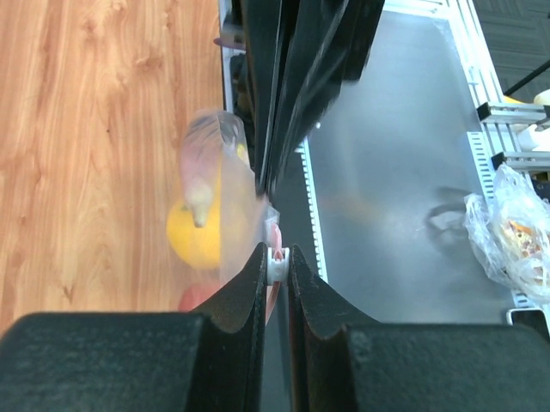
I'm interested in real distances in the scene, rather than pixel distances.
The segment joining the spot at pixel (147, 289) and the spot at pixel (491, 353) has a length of 45.7 cm.
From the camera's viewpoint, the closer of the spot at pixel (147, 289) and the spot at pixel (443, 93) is the spot at pixel (147, 289).
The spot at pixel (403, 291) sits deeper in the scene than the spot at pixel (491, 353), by 49.2 cm.
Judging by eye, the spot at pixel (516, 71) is 205.7 cm from the camera.
